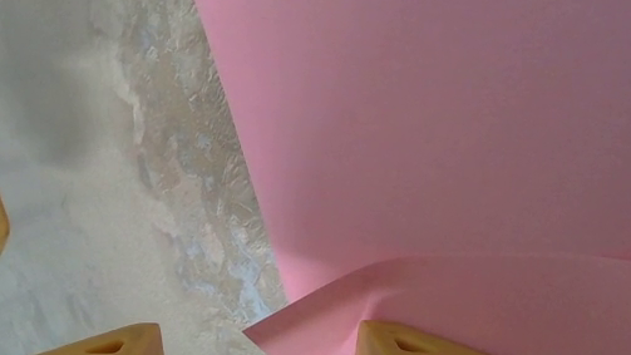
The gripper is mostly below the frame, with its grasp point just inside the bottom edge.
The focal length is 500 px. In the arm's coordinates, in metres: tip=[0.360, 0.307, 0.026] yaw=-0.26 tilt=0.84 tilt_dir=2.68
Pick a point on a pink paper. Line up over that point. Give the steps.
Pink paper: pixel (575, 319)
Going straight down, the gripper lands at: (276, 335)
Offset right in the picture ≈ 0.045 m
Offset up in the picture ≈ 0.021 m
Picture right, in the arm's axes = (cos(yaw), sin(yaw)) = (cos(-0.26), sin(-0.26)) = (0.966, -0.257)
Picture up, in the arm's axes = (-sin(yaw), cos(yaw)) = (0.257, 0.966)
Move = offset right × picture right + offset up × picture up = 0.045 × (0.966, -0.257) + 0.021 × (0.257, 0.966) = (0.049, 0.009) m
Goal = tip + move = (0.360, 0.307) + (0.049, 0.009) = (0.409, 0.316) m
Distance to move = √(0.049² + 0.009²) = 0.050 m
Lined up to begin with (within 0.02 m)? 0.050 ≥ 0.02, so no
